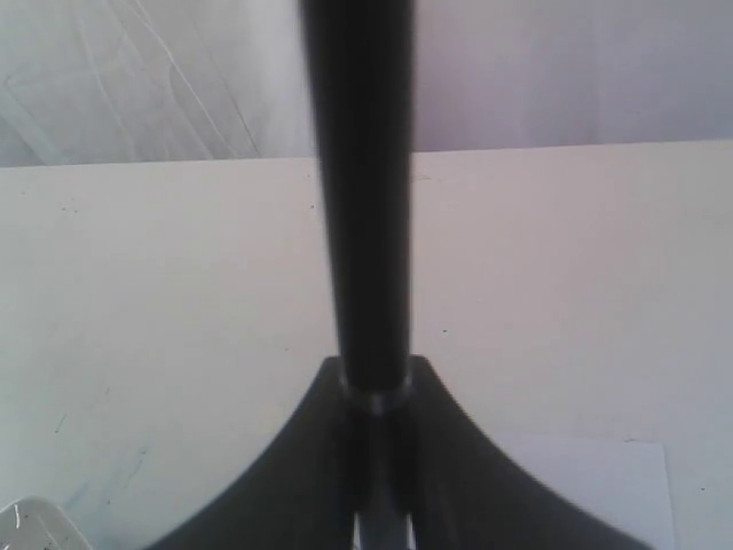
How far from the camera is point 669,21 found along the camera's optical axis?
0.452 metres

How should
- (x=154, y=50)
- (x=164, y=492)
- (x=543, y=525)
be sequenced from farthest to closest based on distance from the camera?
1. (x=154, y=50)
2. (x=164, y=492)
3. (x=543, y=525)

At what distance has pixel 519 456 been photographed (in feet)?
1.006

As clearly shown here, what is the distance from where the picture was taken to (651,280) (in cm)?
35.7

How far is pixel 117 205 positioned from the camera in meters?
0.605

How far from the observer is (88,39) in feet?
2.260

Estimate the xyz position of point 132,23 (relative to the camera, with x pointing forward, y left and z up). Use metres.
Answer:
(0.645, 0.264, 0.257)

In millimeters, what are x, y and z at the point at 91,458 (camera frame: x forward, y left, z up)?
(389, 187, -142)

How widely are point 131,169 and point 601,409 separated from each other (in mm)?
553

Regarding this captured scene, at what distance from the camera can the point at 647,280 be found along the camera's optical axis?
1.172ft

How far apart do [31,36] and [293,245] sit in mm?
514

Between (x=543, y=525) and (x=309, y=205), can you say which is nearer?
(x=543, y=525)

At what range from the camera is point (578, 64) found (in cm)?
50.2

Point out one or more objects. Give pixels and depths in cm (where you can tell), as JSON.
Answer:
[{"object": "paper", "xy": [584, 492], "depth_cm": 28.6}, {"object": "thick dark handle", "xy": [361, 229]}]

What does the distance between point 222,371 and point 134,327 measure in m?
0.108

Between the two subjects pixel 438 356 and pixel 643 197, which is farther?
pixel 643 197

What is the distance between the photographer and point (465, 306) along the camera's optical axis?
1.260 feet
